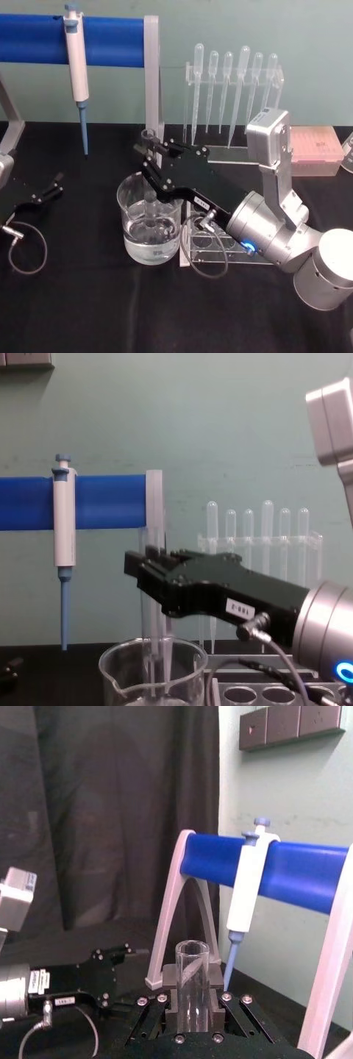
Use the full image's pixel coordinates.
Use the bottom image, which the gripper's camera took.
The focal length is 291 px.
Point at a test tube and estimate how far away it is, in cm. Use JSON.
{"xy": [191, 989], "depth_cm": 14.2}
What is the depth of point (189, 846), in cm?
48.1
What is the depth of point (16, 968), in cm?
32.1
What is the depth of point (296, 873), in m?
0.322
